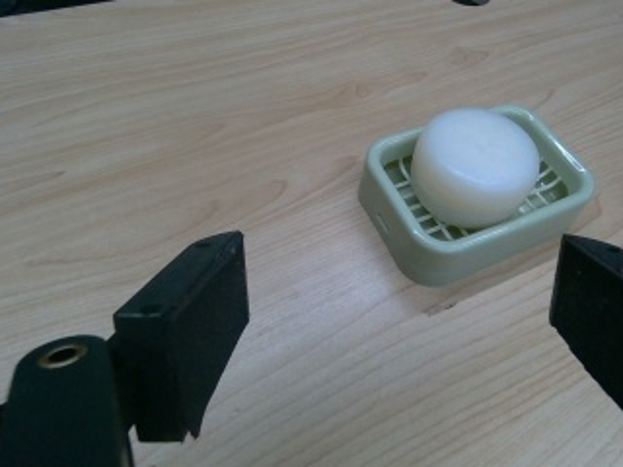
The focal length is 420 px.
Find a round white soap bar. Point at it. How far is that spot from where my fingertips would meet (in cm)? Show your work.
Where the fingertips would meet: pixel (394, 261), depth ≈ 11.4 cm
Round white soap bar: pixel (474, 166), depth ≈ 21.1 cm
Ahead = object depth - fingertip depth = 21.1 - 11.4 = 9.7 cm
Right of the fingertips ≈ 4.8 cm
Down from the fingertips ≈ -4.1 cm
Total distance = √(ahead² + right² + down²) = √(9.7² + 4.8² + (-4.1)²) = 11.6 cm
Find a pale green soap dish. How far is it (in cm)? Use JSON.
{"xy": [476, 242], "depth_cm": 21.2}
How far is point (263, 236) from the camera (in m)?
0.239
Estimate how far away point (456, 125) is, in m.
0.224
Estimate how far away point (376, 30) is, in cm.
36.2
